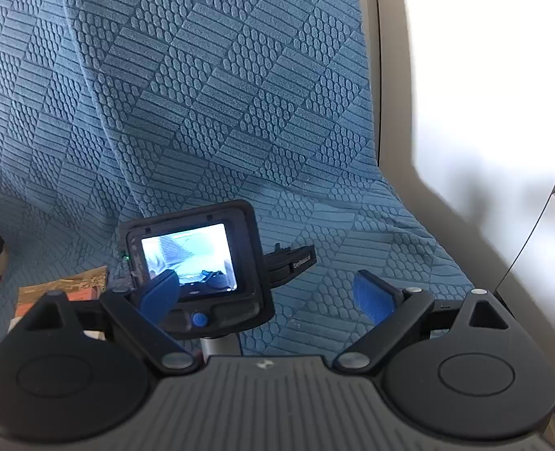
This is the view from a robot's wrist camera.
point (x=270, y=19) distance from lens (cm): 28
est. distance point (x=97, y=65) to point (x=374, y=50) (cm): 42
point (x=99, y=391) or point (x=366, y=159) nearer camera: point (x=99, y=391)
